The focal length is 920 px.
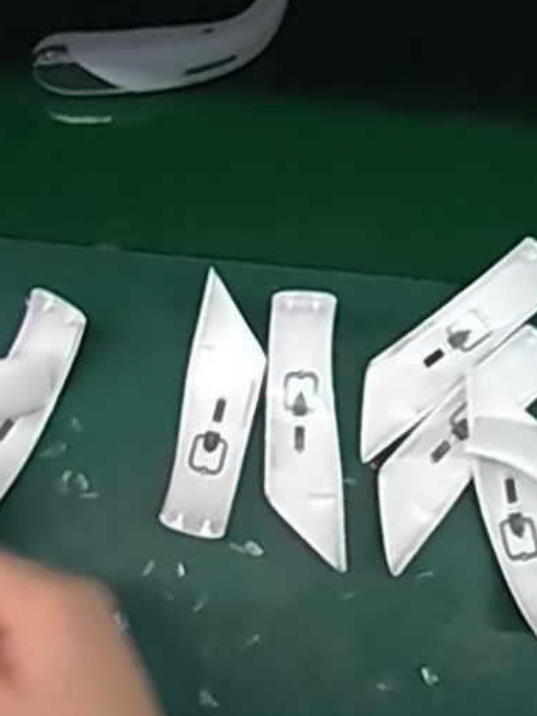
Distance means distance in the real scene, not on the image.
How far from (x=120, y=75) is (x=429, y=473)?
370 millimetres

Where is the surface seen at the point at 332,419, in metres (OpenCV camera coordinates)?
(0.044, 0.043, 0.645)

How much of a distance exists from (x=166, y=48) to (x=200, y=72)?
0.032 m

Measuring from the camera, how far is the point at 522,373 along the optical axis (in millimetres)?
631

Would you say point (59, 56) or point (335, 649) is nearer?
point (335, 649)

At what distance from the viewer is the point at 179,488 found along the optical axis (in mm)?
615

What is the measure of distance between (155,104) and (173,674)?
438 mm

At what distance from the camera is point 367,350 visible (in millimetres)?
655

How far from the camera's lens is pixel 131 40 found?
67.7 centimetres

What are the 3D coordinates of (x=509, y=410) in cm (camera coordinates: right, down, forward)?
(16.4, 3.6, 63.7)

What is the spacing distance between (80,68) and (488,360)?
0.366 metres

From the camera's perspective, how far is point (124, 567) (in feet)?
2.012

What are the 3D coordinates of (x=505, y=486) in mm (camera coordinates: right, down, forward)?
(163, 88, 642)

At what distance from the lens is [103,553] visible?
0.615 m

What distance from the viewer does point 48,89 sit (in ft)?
2.306

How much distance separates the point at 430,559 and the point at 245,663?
0.470 ft

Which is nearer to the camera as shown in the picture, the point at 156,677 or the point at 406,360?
the point at 156,677

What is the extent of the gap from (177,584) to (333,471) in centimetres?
13.1

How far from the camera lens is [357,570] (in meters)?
0.621

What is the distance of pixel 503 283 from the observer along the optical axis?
0.649 metres

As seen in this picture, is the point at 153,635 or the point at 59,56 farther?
the point at 59,56
